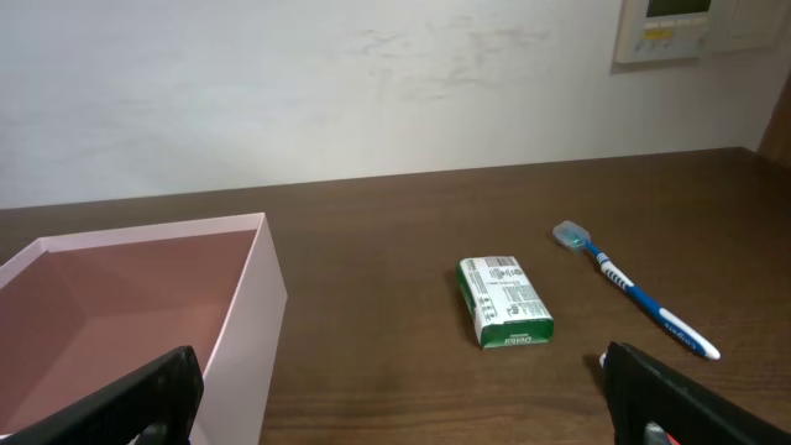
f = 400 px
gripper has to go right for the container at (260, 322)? No.
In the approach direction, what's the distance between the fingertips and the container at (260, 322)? 16.3 cm.
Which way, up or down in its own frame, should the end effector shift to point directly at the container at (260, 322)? Down.
